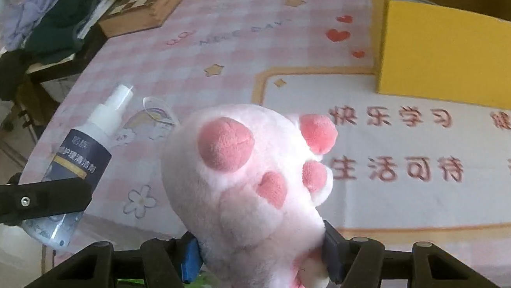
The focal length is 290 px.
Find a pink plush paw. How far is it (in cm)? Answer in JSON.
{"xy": [224, 142], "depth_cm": 9.0}
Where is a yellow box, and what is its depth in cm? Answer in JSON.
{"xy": [490, 45], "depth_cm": 20.0}
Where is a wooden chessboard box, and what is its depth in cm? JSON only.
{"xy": [146, 10], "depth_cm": 45.5}
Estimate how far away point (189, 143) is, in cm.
9.6
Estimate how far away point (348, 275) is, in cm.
7.2
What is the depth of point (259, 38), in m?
0.396
